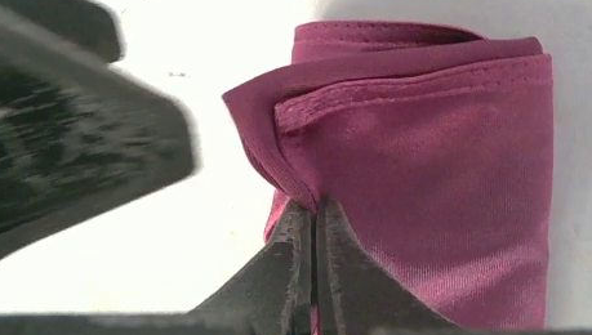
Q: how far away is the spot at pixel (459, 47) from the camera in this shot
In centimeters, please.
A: Approximately 13.9 cm.
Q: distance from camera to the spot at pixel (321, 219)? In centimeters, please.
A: It's roughly 12.9 cm from the lens.
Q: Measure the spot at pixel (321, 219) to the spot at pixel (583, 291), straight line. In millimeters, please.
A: Somewhere around 82 mm.
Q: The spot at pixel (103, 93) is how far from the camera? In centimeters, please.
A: The depth is 7.9 cm.
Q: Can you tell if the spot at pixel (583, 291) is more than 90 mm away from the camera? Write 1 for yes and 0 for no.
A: 1
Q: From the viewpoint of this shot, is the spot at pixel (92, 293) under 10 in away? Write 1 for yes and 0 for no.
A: 1
